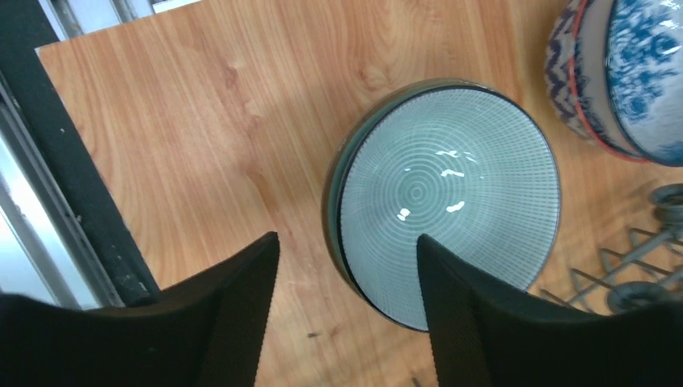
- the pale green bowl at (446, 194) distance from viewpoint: 19.2cm
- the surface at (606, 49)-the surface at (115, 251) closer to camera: The surface at (606, 49)
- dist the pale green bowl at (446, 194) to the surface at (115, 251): 20.6cm
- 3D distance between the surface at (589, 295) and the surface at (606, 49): 20.3cm
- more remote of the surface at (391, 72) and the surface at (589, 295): The surface at (589, 295)
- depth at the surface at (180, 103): 19.3cm
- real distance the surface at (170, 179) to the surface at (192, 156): 1.8cm
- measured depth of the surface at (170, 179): 19.9cm
